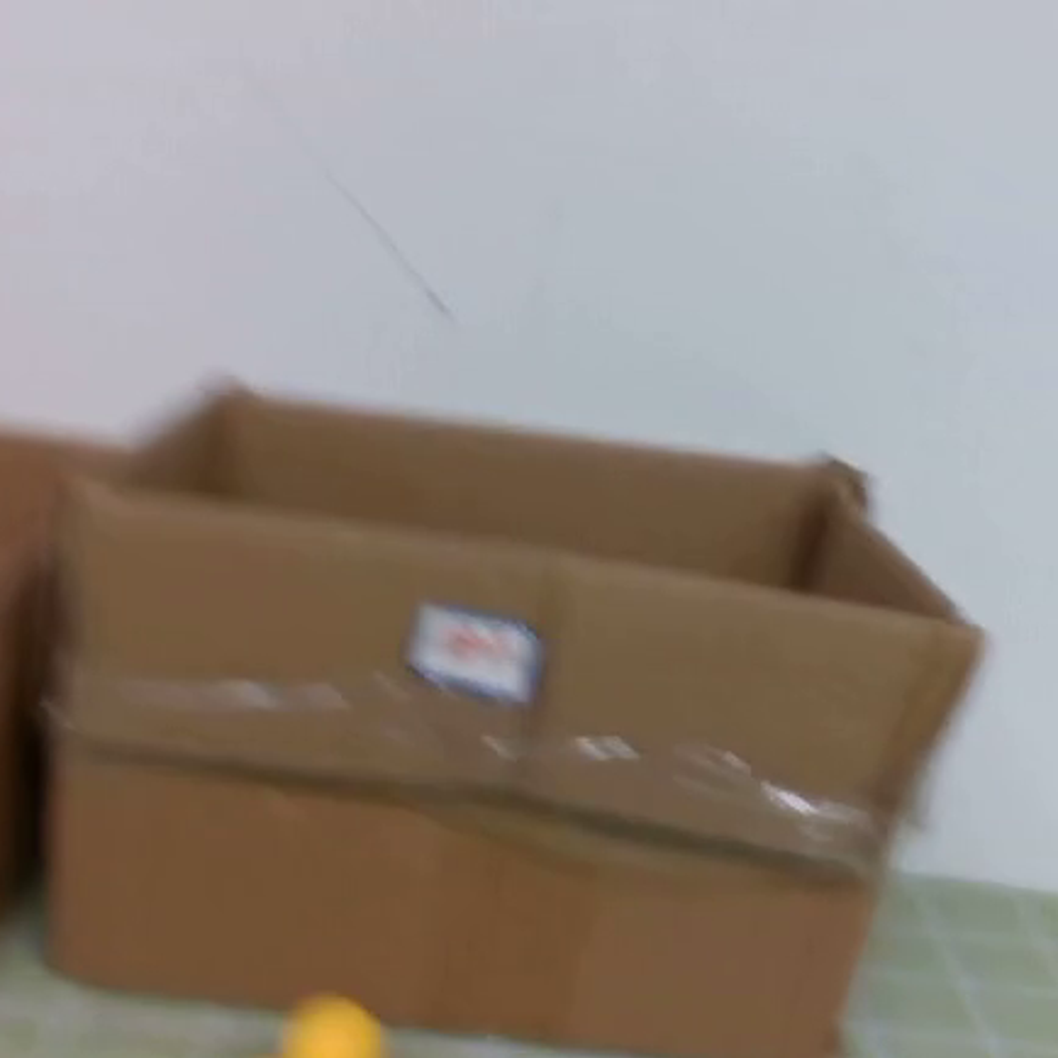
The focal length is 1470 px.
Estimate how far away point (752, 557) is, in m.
0.645
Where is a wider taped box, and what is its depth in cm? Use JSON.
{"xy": [469, 730], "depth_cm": 46.6}
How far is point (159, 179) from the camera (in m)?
0.611
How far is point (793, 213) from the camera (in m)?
0.609
